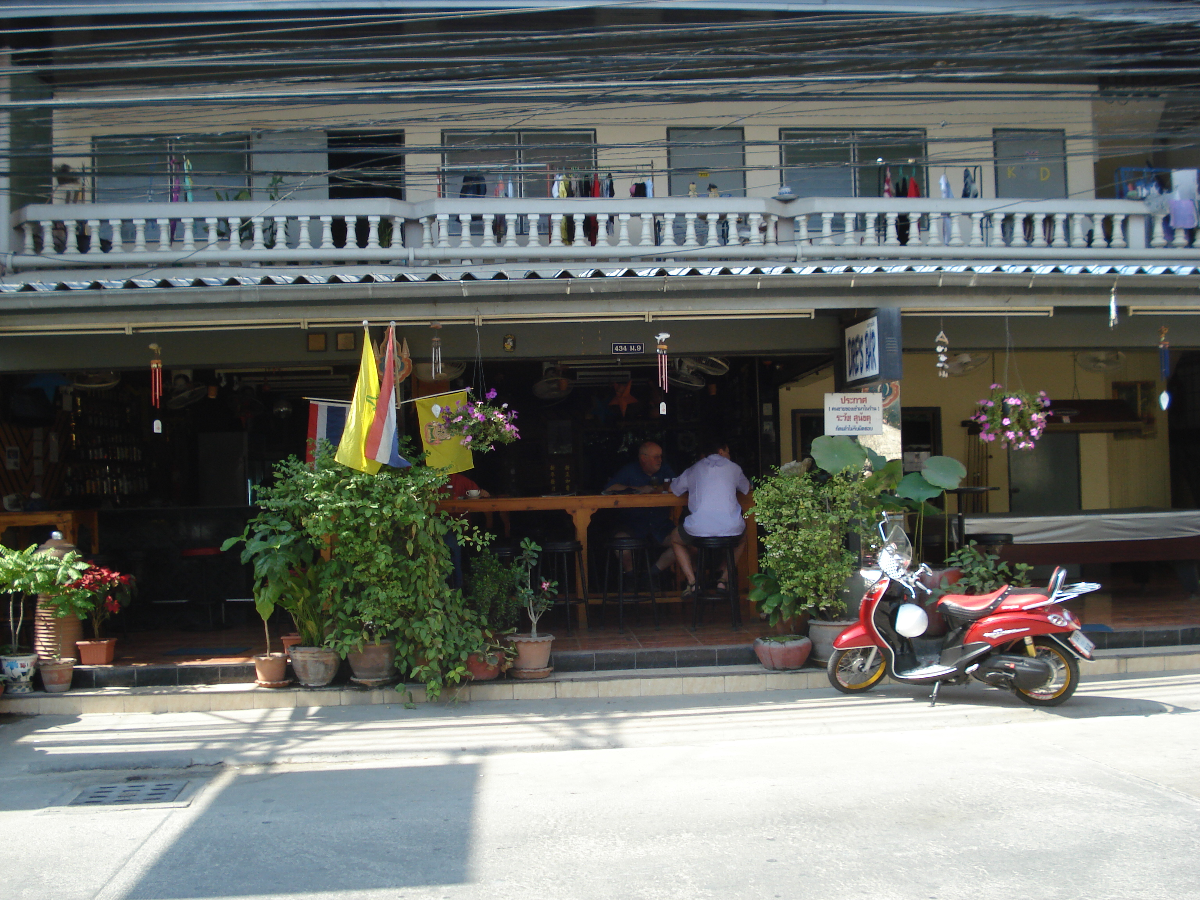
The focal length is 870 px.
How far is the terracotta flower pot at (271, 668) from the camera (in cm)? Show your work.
Edges: (253, 659), (287, 659)
Physical size ≈ 28.6 cm
Apparent size = 287 - 253 = 34 px
Distance = focal length · physical size / apparent size = 870 · 28.6 / 34 = 731.8 cm
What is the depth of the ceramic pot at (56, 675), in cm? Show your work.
Edges: (39, 669), (73, 669)
Physical size ≈ 28.3 cm
Apparent size = 73 - 39 = 34 px
Distance = focal length · physical size / apparent size = 870 · 28.3 / 34 = 724.1 cm
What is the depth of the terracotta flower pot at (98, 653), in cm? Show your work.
Edges: (75, 645), (115, 643)
Physical size ≈ 34.0 cm
Apparent size = √((115 - 75)² + (645 - 643)²) = 40 px
Distance = focal length · physical size / apparent size = 870 · 34.0 / 40 = 739.5 cm
